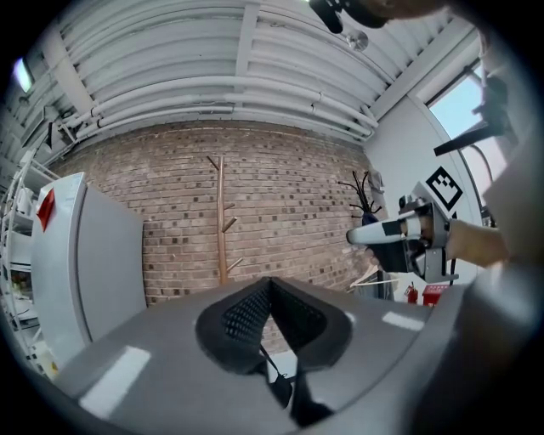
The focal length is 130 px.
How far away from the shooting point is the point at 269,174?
1061mm

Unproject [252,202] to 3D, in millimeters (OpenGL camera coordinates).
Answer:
(-144, 107, -957)

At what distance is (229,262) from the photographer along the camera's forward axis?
2.657 feet

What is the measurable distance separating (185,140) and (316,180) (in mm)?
1298

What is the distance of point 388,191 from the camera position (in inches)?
56.23

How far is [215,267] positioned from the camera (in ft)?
2.557

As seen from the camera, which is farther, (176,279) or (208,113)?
(208,113)

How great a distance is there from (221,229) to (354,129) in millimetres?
1945

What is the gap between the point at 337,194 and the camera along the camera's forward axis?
1.215 m

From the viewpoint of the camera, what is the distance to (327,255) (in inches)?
39.85

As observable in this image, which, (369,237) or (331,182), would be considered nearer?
(369,237)

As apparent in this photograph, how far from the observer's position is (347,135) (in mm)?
1611

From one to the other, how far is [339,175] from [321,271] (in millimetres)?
1045

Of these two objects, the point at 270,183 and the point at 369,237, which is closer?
the point at 369,237

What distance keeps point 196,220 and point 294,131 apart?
1384 millimetres

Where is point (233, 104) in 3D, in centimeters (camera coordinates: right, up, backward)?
(-37.6, 112.7, -100.3)

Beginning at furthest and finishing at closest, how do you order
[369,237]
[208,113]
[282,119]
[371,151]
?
1. [371,151]
2. [282,119]
3. [208,113]
4. [369,237]

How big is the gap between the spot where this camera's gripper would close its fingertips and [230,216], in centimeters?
83.6

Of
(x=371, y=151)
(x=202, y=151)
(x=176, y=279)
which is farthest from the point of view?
(x=371, y=151)

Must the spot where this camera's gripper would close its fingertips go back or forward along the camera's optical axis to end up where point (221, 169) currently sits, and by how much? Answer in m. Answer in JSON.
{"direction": "forward", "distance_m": 0.501}

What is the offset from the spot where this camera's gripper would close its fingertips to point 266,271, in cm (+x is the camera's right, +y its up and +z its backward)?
(-4.0, -33.4, -74.8)

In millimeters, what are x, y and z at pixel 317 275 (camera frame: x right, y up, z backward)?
(375, -478, -945)

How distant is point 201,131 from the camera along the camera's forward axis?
1.006m

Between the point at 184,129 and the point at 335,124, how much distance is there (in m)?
1.748

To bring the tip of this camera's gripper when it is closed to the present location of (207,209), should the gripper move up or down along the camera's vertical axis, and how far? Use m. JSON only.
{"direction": "up", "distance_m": 0.106}

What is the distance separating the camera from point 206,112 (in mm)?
1049

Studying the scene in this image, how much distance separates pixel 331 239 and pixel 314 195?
0.421 meters
